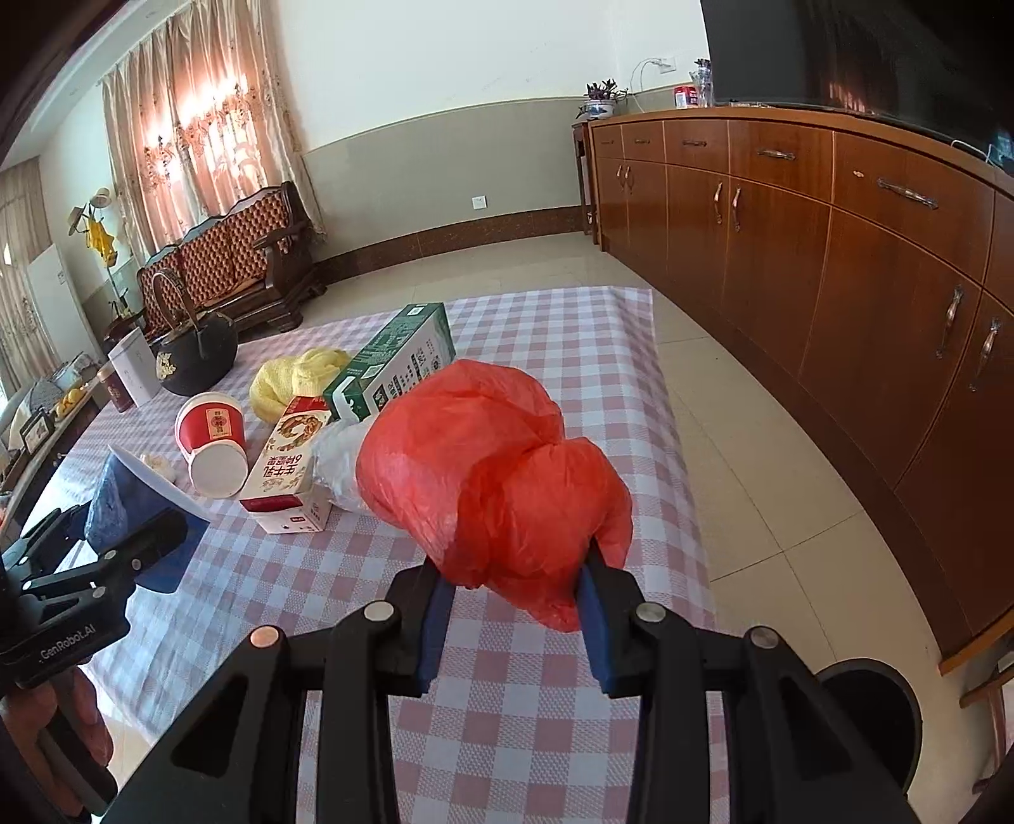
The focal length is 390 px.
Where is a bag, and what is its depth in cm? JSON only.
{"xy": [466, 461], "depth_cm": 9.4}
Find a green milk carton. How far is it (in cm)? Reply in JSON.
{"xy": [413, 344], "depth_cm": 27.6}
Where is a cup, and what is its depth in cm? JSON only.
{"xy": [209, 421], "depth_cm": 24.9}
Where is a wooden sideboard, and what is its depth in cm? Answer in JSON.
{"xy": [786, 250], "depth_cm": 67.3}
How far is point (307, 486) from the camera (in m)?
0.206
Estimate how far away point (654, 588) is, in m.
0.160
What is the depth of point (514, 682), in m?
0.140
